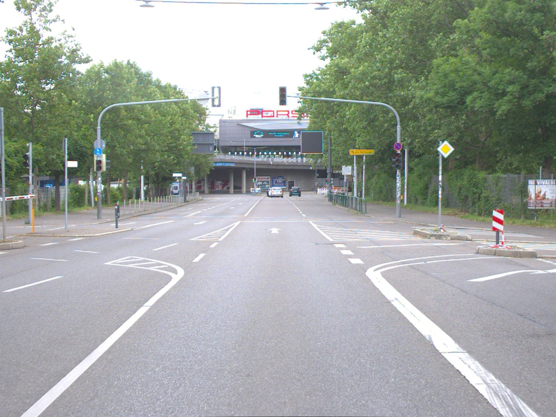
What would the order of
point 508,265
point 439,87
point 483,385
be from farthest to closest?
point 439,87 > point 508,265 > point 483,385

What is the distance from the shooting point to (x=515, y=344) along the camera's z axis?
456 inches

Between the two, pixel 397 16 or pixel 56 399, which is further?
pixel 397 16

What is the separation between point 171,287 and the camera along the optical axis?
17494mm

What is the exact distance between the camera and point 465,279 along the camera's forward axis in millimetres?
19651

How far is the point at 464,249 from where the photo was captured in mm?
28930

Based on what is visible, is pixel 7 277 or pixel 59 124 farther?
pixel 59 124

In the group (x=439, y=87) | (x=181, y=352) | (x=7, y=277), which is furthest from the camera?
(x=439, y=87)

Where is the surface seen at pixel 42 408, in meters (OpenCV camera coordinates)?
(-1.63, 1.38, 8.30)

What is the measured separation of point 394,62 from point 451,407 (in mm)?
58467

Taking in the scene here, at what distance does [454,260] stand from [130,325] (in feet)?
42.8

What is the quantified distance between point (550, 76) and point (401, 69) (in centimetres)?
1723

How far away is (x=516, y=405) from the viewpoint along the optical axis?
8.38 m

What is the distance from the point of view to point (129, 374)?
9.69 meters

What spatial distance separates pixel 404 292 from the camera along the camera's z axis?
56.5 ft

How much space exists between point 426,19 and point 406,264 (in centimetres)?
4393

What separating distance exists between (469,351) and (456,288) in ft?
23.4

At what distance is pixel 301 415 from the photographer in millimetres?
8034

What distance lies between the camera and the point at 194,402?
27.9ft

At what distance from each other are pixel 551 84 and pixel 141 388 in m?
40.9

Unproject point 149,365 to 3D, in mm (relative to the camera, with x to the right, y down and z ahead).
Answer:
(-1098, 1332, 10166)

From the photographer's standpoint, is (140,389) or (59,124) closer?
(140,389)

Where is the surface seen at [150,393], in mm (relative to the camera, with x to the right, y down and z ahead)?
(-953, 1373, 8887)
